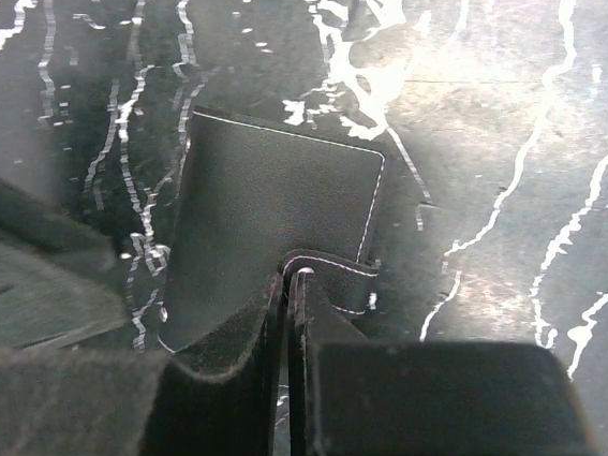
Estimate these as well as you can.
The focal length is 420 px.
The camera's distance to the spot at pixel x=507, y=263 comes out to sixteen centimetres.
The camera's distance to the spot at pixel x=246, y=265 comes out to sixteen centimetres.
The camera's distance to the spot at pixel x=436, y=126 comes out to sixteen centimetres.
